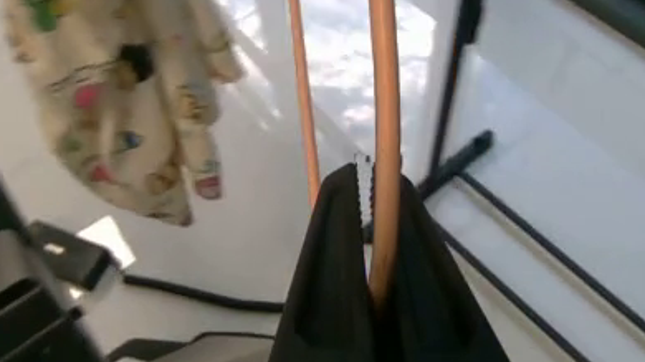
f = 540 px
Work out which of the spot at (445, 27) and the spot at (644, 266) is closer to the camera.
The spot at (644, 266).
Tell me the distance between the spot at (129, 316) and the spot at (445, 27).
~110.9 cm.
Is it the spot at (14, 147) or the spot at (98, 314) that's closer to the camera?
The spot at (98, 314).
